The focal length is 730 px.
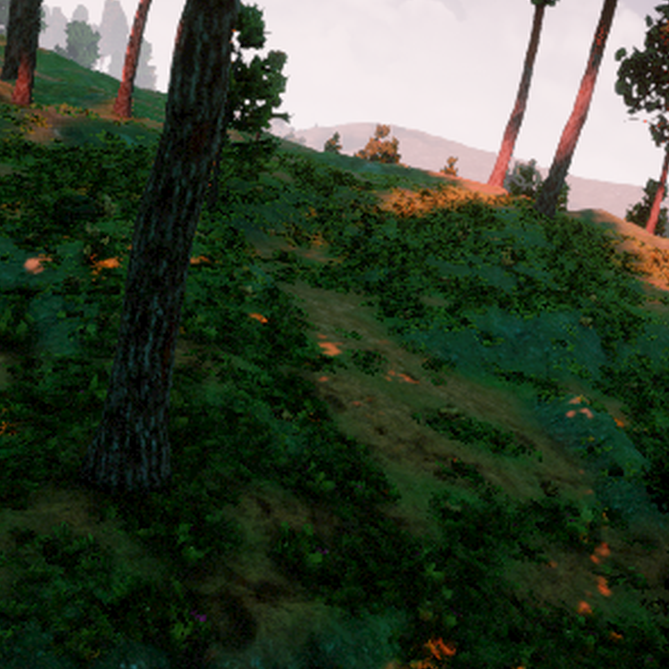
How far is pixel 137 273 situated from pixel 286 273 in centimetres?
1386

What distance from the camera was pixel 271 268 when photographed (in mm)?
21946

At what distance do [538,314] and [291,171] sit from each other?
581 inches

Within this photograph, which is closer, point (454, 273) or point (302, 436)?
point (302, 436)

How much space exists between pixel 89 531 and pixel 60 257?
952 cm

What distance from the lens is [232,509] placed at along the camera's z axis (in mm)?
9337

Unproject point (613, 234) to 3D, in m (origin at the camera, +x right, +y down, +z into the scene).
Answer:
(14.47, -5.13, 35.79)

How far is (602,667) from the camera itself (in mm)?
8417

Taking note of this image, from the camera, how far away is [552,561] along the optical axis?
35.3ft

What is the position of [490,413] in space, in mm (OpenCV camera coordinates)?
(3565, 1797, 15827)

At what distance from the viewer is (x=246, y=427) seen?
1143 cm

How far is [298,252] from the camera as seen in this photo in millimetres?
24439

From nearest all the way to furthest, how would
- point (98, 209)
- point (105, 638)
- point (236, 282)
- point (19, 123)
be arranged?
point (105, 638) < point (236, 282) < point (98, 209) < point (19, 123)

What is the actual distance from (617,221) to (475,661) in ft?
112

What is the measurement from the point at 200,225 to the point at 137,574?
15.7m

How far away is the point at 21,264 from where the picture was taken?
1597cm

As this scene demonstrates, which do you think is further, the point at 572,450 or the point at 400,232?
the point at 400,232

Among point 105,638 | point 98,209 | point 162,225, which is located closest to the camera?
point 105,638

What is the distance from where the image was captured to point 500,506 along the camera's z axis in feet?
37.4

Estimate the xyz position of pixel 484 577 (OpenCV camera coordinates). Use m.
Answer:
(2.16, 3.48, 9.98)

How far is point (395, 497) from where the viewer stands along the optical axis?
11169 millimetres

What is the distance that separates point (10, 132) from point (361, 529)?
89.1 ft
